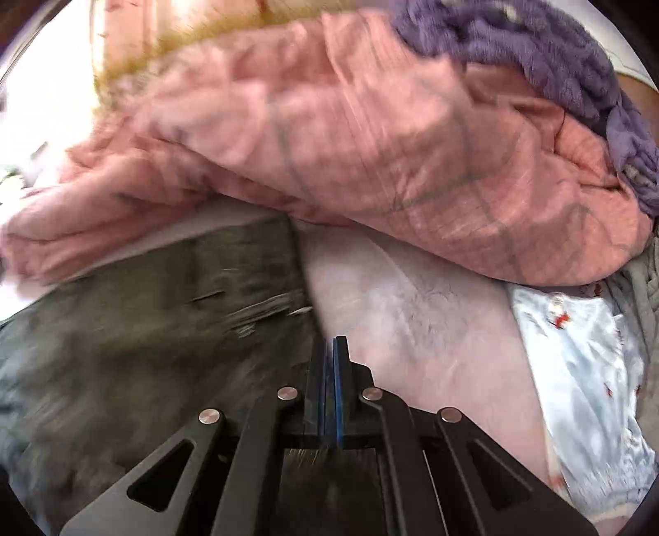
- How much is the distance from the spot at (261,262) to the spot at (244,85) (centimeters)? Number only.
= 18
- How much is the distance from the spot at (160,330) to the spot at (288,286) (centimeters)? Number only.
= 11
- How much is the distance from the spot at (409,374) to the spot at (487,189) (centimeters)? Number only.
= 13
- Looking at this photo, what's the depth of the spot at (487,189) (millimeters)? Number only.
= 133
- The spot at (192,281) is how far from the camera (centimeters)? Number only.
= 20
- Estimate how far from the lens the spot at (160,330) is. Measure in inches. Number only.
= 7
